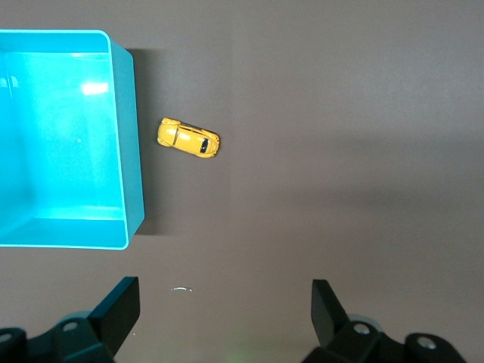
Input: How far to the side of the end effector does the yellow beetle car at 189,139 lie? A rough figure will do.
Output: Around 8 cm to the left.
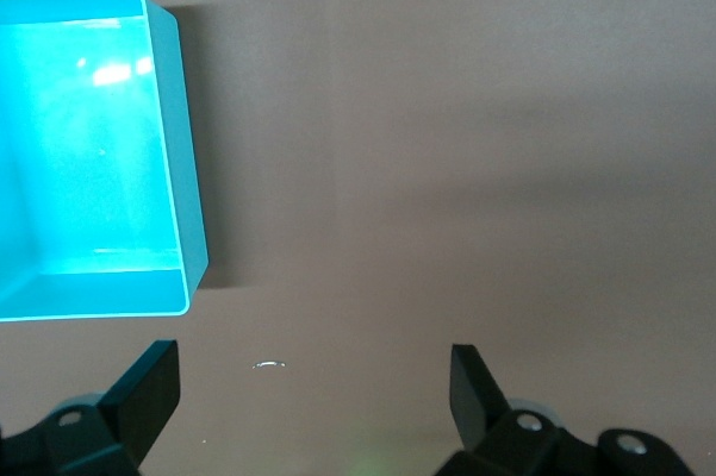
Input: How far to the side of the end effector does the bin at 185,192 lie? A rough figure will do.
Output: Around 17 cm to the left.
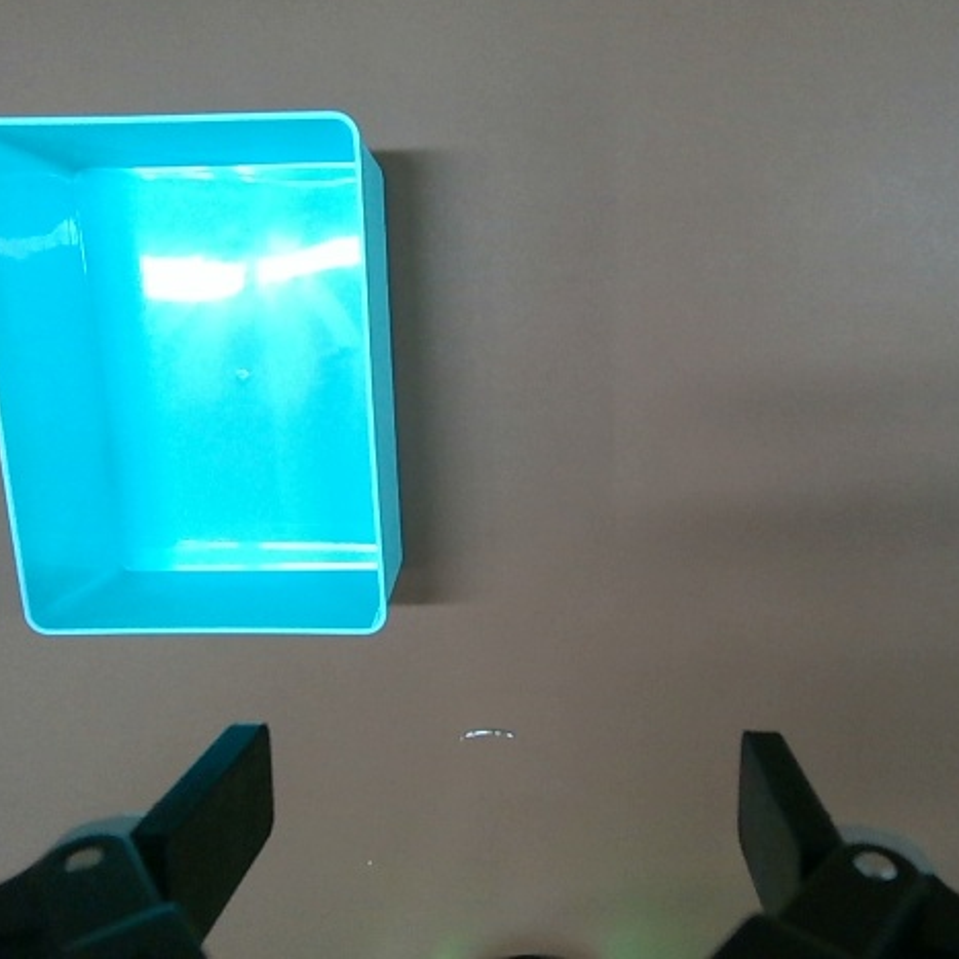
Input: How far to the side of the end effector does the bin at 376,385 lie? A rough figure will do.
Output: Around 11 cm to the left.
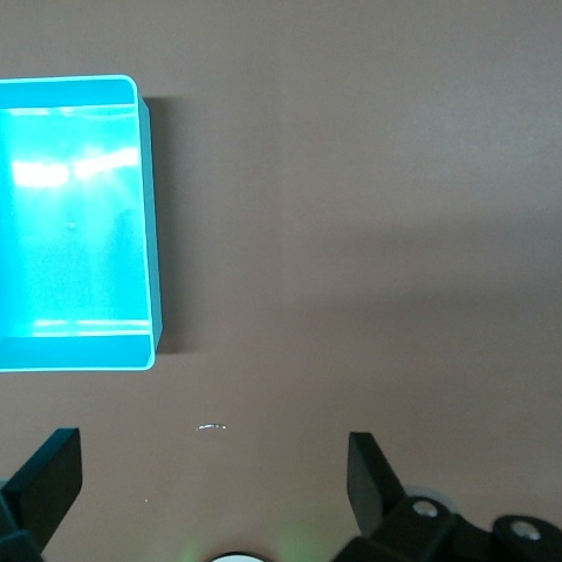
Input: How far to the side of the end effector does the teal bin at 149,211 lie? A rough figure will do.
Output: Around 10 cm to the left.
